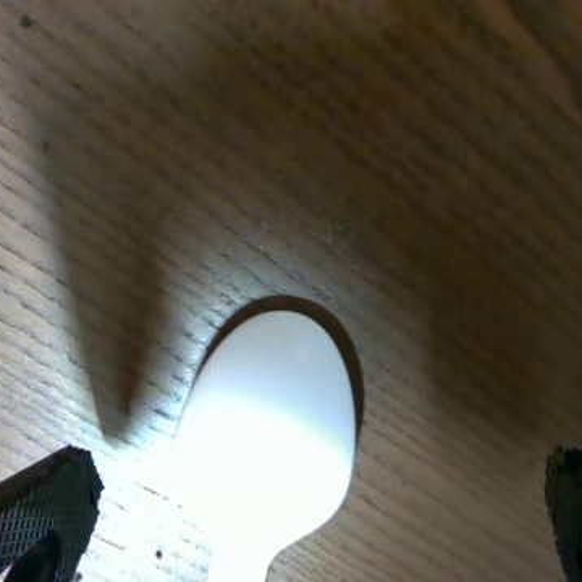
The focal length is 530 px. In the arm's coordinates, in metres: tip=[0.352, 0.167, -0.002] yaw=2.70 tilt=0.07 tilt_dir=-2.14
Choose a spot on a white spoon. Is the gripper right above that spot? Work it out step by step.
White spoon: at (264, 455)
Spot straight below the gripper: (311, 458)
Gap right in the image: about -0.009 m
Gap up in the image: about 0.000 m
Image right, in the arm's axes = (cos(yaw), sin(yaw)) = (cos(2.70), sin(2.70)) = (-0.904, 0.427)
Image up, in the arm's axes = (-sin(yaw), cos(yaw)) = (-0.427, -0.904)
Move = gap right * image right + gap up * image up = -0.009 * (-0.904, 0.427) + 0.000 * (-0.427, -0.904) = (0.008, -0.004) m
New position = tip + move = (0.352, 0.167) + (0.008, -0.004) = (0.360, 0.163) m
Distance to move = sqrt(0.008^2 + (-0.004)^2) = 0.009 m
Lined up (within 0.02 m)? 0.009 < 0.02, so yes
